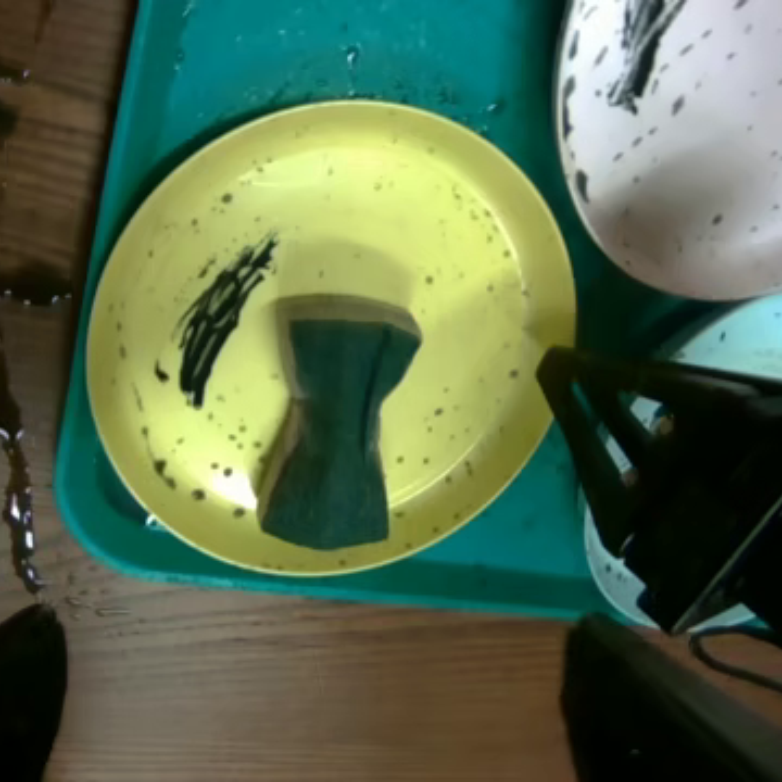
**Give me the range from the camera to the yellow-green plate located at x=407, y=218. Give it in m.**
0.263 m.

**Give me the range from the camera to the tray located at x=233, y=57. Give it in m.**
0.232 m.

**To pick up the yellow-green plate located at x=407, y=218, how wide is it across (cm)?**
18.5 cm.

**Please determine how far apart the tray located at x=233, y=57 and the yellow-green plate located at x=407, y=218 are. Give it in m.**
0.082 m.

